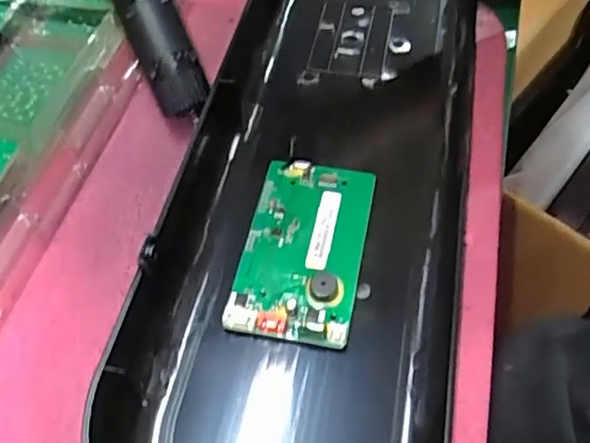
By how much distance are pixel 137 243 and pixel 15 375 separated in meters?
0.089

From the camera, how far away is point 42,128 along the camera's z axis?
364 mm

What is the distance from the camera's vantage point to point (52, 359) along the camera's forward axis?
0.288m

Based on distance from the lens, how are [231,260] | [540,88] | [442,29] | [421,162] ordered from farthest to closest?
[540,88]
[421,162]
[442,29]
[231,260]

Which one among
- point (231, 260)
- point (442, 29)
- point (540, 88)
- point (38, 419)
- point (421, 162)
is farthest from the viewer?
point (540, 88)

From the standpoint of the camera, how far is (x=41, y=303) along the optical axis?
30.6cm

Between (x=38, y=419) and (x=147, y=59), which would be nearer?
(x=38, y=419)

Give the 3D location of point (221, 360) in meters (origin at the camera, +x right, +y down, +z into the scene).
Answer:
(-0.035, 0.066, 0.286)

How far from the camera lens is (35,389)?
0.279 metres

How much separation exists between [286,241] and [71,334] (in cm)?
11.6

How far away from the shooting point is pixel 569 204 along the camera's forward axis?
0.752m

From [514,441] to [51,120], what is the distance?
37.3 centimetres

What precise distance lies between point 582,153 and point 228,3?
0.547m

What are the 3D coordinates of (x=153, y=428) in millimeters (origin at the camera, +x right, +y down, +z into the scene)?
(-63, 92, 264)

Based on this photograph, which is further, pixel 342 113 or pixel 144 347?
pixel 342 113

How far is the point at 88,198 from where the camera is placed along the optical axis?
348mm

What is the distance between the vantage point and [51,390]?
0.278 meters

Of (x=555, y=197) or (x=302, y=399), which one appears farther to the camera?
(x=555, y=197)

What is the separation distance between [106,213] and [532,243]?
496mm

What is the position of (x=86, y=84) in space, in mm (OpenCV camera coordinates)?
(-127, -83, 373)

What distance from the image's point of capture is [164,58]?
34.4 centimetres

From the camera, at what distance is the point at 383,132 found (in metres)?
0.504

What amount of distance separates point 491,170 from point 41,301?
25.5 cm
